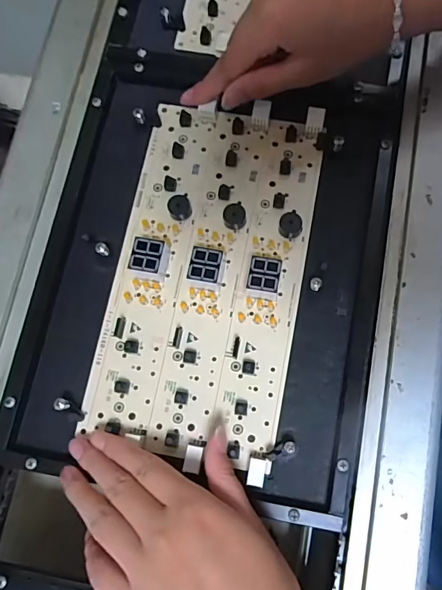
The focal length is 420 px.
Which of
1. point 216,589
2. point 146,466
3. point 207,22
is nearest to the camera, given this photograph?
point 216,589

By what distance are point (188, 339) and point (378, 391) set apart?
13.3cm

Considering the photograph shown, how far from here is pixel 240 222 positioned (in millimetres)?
312

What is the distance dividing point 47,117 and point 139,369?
8.14 inches

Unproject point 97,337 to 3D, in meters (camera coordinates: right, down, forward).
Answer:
(-0.086, 0.031, 0.304)

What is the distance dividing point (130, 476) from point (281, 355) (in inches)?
4.80

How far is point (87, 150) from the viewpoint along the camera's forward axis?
343 mm

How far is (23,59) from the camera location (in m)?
0.66

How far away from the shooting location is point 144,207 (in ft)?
1.07

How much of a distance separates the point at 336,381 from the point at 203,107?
22.7 centimetres

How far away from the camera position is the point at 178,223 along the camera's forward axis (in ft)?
1.05

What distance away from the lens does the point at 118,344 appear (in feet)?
0.97

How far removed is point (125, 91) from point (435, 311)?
286 millimetres

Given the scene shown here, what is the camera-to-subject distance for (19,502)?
1.195ft

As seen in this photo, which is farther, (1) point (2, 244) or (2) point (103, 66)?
(2) point (103, 66)

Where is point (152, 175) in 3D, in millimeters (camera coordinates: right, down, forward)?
(-50, -88, 335)

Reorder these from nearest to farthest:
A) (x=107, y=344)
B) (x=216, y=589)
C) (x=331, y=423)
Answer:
(x=216, y=589)
(x=331, y=423)
(x=107, y=344)

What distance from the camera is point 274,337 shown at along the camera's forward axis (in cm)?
28.8

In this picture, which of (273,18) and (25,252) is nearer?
(273,18)

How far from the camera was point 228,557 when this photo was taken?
192 millimetres

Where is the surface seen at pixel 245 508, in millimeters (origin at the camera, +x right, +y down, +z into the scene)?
(13, 118, 222)

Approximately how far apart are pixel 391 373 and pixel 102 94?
0.30 m
